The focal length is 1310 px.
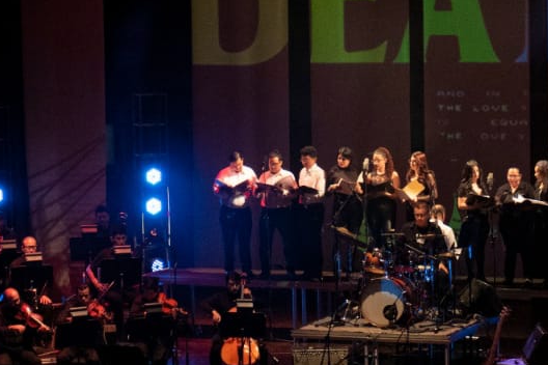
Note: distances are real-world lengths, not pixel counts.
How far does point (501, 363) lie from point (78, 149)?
25.5ft

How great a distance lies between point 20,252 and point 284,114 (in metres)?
4.74

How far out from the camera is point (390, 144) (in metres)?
19.4

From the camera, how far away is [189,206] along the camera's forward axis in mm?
19659

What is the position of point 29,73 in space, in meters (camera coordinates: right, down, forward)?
(-3.67, -1.64, 19.55)

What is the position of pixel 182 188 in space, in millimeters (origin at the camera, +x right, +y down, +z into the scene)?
(-1381, 85, 19649)

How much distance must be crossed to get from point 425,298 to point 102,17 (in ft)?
23.0

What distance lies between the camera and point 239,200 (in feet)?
58.6

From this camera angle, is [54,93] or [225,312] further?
[54,93]

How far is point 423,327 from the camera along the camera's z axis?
1516 centimetres

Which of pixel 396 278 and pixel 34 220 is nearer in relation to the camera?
pixel 396 278

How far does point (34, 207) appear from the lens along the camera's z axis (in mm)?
19478

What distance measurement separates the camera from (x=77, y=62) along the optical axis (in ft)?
63.8

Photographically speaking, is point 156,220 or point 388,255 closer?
point 388,255

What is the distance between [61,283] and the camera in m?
19.3

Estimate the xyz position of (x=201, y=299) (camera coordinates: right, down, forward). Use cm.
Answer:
(-104, 168, 1886)

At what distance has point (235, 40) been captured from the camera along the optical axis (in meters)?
19.7

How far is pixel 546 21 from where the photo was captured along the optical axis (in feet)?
62.5

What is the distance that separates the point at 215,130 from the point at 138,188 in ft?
4.84

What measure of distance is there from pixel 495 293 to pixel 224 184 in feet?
13.9

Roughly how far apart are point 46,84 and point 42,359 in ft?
18.3
